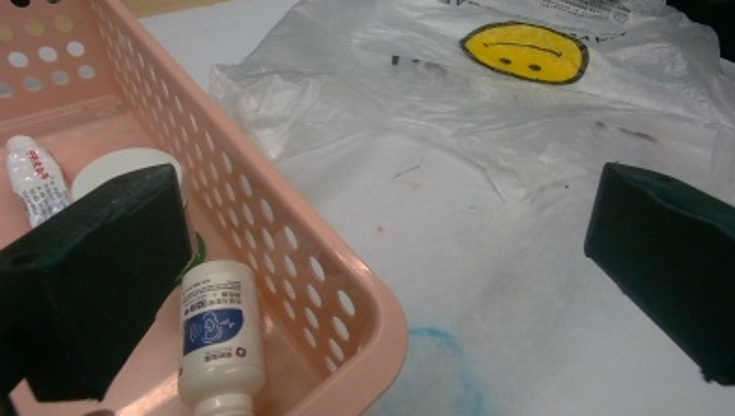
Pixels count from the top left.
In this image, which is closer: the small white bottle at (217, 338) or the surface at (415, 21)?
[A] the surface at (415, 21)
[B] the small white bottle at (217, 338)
B
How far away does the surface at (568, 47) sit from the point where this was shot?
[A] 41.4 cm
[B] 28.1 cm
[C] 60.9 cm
A
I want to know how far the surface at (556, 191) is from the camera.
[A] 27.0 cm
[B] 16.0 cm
A
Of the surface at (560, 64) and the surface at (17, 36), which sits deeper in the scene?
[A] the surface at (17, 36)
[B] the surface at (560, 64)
B
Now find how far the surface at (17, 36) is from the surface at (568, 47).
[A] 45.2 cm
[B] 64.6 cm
A
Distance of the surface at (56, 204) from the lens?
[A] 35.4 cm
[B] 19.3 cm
B
